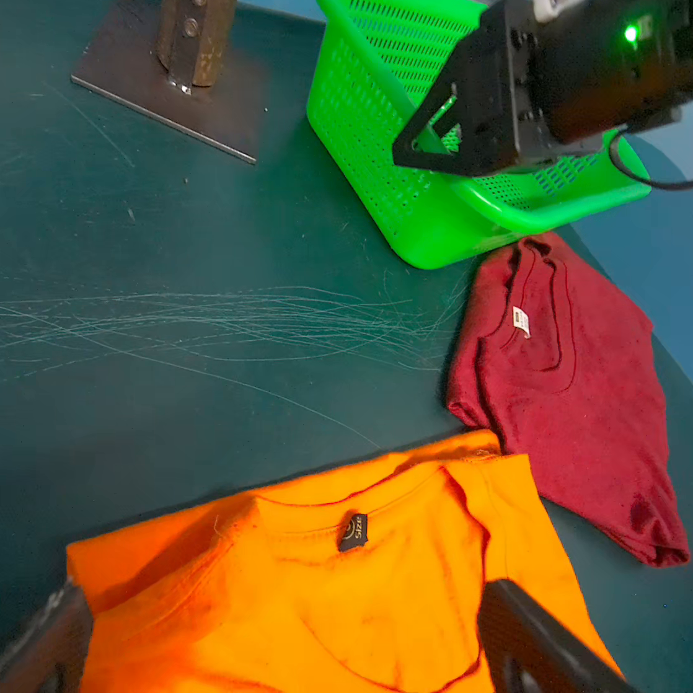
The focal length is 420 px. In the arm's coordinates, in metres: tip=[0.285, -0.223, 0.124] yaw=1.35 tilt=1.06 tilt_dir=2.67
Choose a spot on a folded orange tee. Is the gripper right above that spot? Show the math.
Folded orange tee: pixel (406, 530)
Spot straight below the gripper: (194, 591)
Error right in the picture ≈ 0.119 m
Error up in the picture ≈ 0.029 m
Picture right, in the arm's axes = (cos(yaw), sin(yaw)) = (cos(1.35), sin(1.35)) = (0.219, 0.976)
Picture up, in the arm's axes = (-sin(yaw), cos(yaw)) = (-0.976, 0.219)
Move = error right × picture right + error up × picture up = 0.119 × (0.219, 0.976) + 0.029 × (-0.976, 0.219) = (-0.002, 0.122) m
Goal = tip + move = (0.285, -0.223) + (-0.002, 0.122) = (0.283, -0.101) m
Length of the move = √((-0.002)² + 0.122²) = 0.122 m
Lined up (within 0.02 m)? 0.122 ≥ 0.02, so no
